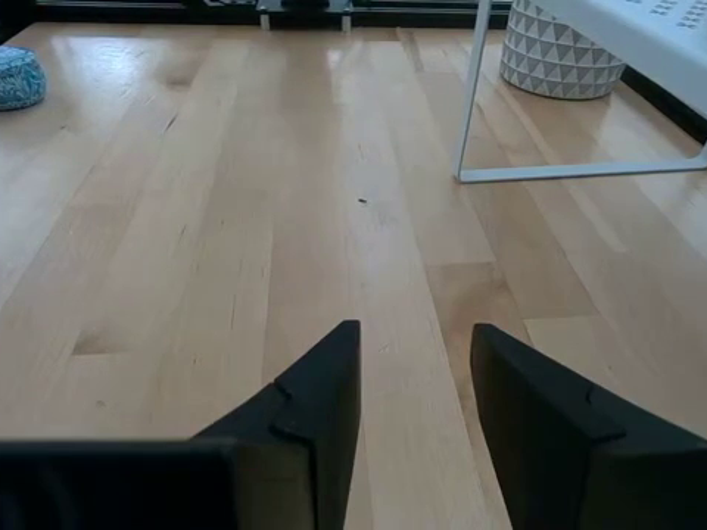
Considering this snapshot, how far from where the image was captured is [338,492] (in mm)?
79

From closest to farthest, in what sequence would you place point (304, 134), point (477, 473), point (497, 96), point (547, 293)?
1. point (477, 473)
2. point (547, 293)
3. point (304, 134)
4. point (497, 96)

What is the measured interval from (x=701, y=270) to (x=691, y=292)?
2.7 cm

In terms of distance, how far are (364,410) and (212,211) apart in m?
0.18

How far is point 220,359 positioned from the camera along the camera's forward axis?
0.24 m

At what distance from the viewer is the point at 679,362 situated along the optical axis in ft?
0.78

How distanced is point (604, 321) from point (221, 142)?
0.32 meters

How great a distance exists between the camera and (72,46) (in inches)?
22.15

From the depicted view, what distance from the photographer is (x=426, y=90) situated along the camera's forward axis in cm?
49.0

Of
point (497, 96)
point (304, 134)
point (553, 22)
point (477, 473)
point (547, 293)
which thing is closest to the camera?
point (477, 473)

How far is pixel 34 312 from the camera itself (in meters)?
0.26

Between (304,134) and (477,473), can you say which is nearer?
(477,473)

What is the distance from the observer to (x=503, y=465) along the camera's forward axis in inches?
3.41

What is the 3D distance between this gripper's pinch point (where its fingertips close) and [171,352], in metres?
0.17

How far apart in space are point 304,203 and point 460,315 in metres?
0.14

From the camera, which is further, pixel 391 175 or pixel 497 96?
pixel 497 96

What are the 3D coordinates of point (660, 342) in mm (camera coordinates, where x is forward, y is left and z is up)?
(249, -165, -41)

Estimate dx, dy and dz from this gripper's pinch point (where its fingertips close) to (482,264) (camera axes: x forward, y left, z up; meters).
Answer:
(0.185, -0.064, 0.019)

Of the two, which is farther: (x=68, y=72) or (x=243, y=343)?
(x=68, y=72)

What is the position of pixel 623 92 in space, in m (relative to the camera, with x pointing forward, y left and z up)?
(0.501, -0.292, 0.187)

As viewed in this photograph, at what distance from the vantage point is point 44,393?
8.81 inches

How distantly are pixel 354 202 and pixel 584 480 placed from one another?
0.955 ft

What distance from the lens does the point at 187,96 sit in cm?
46.8

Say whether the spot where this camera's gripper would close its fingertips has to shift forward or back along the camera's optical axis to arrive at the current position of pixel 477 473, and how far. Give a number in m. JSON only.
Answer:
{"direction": "forward", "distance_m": 0.088}

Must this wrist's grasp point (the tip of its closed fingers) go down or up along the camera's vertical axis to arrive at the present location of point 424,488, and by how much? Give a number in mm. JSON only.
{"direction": "down", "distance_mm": 72}

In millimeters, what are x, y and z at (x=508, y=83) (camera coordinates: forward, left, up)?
(511, -169, 197)

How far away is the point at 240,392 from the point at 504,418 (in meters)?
0.16
